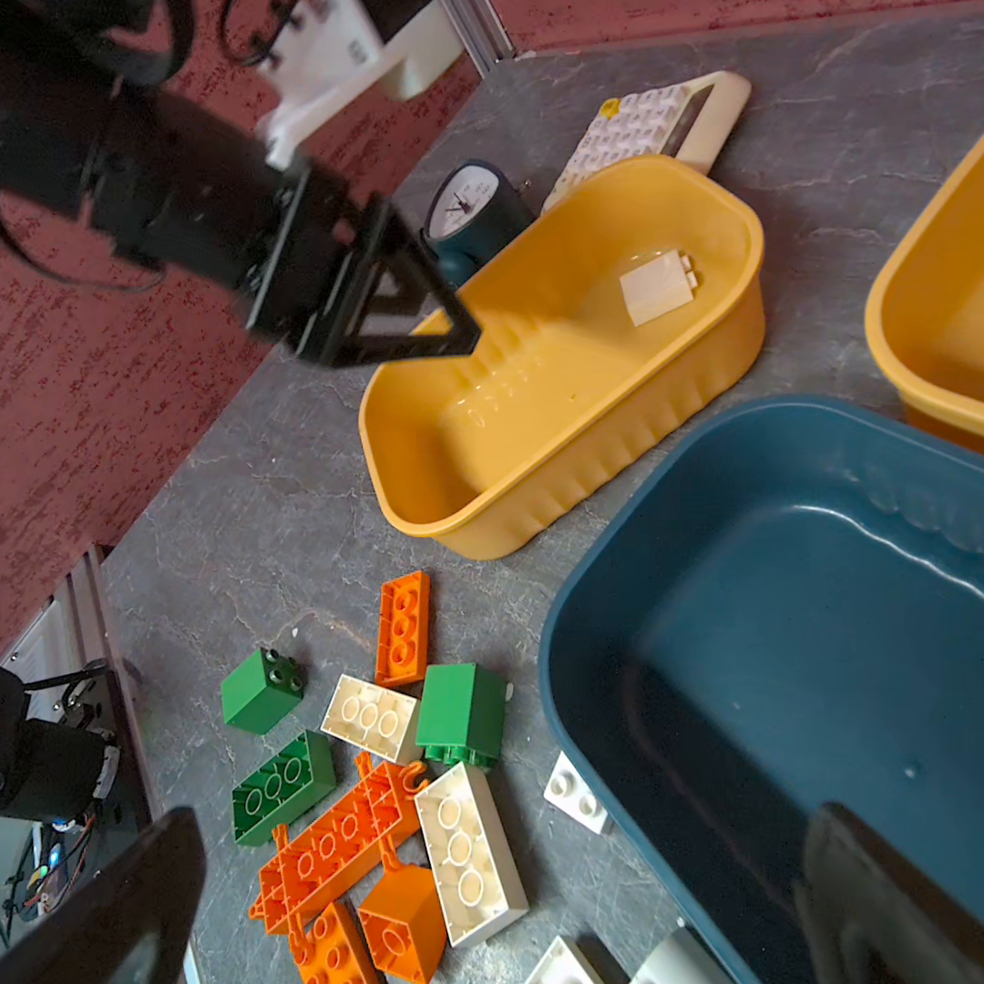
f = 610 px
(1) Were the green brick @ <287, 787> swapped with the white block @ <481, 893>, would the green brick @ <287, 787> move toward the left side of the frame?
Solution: No
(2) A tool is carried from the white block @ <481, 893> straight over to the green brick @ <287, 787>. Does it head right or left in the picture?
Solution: Left
